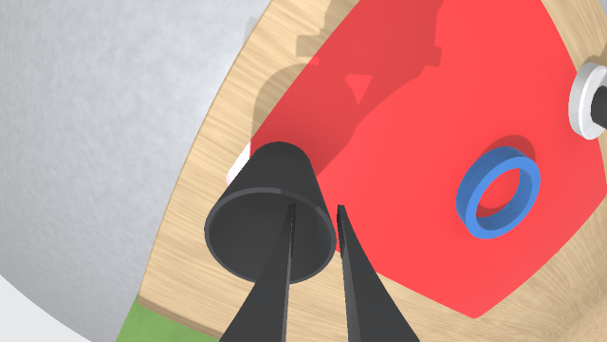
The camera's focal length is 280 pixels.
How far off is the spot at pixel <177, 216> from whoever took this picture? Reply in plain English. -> Looks like 26.4 cm.
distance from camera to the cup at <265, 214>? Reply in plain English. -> The depth is 22.6 cm.
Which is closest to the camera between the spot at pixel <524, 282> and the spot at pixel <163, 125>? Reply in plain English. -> The spot at pixel <524, 282> is nearer.
